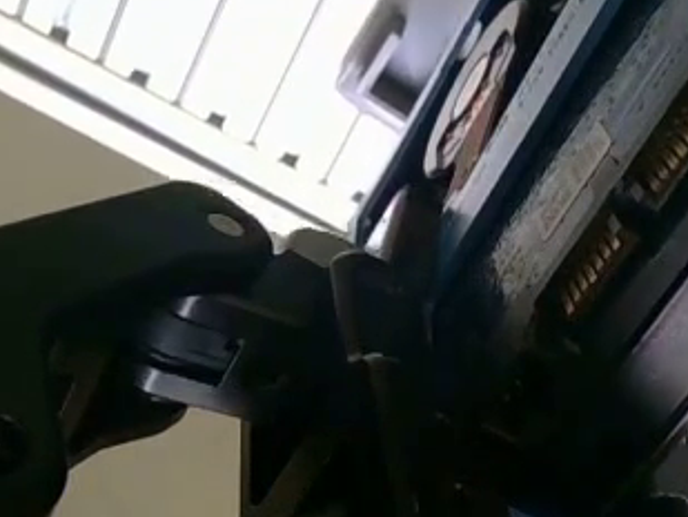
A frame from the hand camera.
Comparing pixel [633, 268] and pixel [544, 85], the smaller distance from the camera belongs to pixel [633, 268].
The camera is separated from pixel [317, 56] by 0.43 m.
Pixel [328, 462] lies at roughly 0.10 m from the camera.
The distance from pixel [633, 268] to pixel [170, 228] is 0.06 m.
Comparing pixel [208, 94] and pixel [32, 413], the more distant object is pixel [208, 94].
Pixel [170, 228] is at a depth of 0.11 m.
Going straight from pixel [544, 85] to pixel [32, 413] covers 0.09 m.
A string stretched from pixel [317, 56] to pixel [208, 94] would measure 0.06 m.
